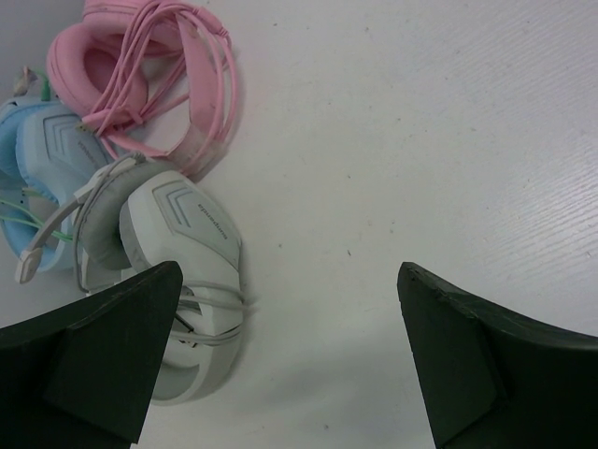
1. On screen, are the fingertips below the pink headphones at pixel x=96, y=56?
Yes.
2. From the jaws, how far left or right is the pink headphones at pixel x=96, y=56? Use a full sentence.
The sideways correction needed to align the end effector with the pink headphones at pixel x=96, y=56 is 21.5cm left.
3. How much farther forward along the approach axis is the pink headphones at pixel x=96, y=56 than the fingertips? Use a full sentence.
Looking down the gripper's axis, the fingertips are behind the pink headphones at pixel x=96, y=56 by 30.9cm.
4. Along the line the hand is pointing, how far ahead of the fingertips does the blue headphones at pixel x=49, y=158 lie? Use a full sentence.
The forward offset of the blue headphones at pixel x=49, y=158 from the gripper's fingertips along the gripper's pointing direction is 21.4cm.
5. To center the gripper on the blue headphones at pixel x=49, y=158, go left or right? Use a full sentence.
Measured against the claw, the blue headphones at pixel x=49, y=158 lie left.
